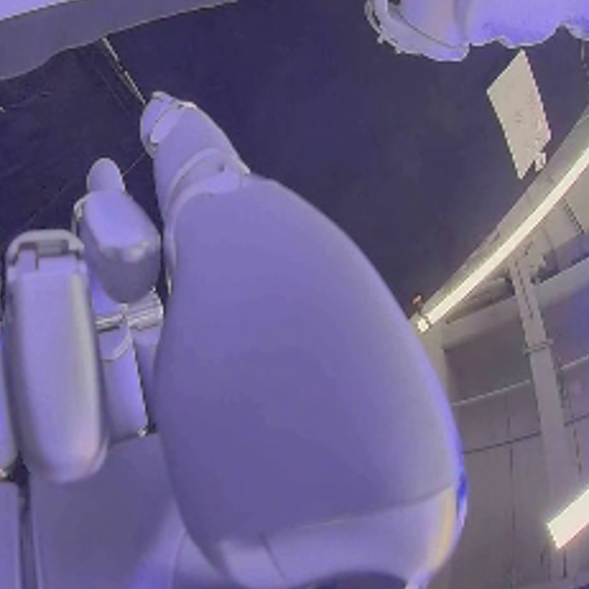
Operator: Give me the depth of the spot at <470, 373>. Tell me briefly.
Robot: About 122.8 inches.
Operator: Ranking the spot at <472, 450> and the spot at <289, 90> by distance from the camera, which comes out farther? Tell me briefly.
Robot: The more distant is the spot at <472, 450>.
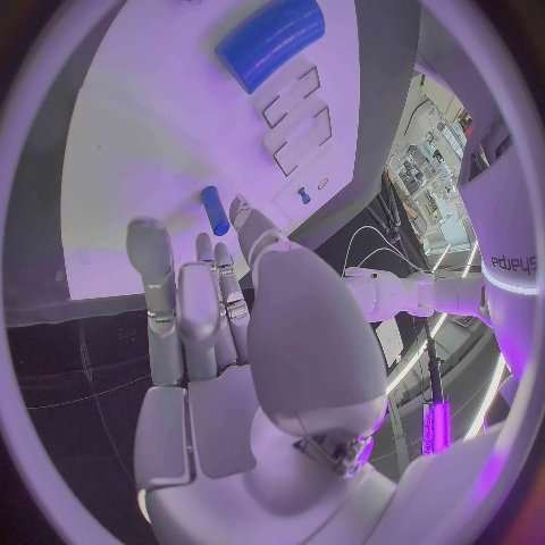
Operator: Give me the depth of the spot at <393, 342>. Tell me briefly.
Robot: About 37.3 inches.
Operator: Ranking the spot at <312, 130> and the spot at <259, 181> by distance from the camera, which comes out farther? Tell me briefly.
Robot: The more distant is the spot at <259, 181>.
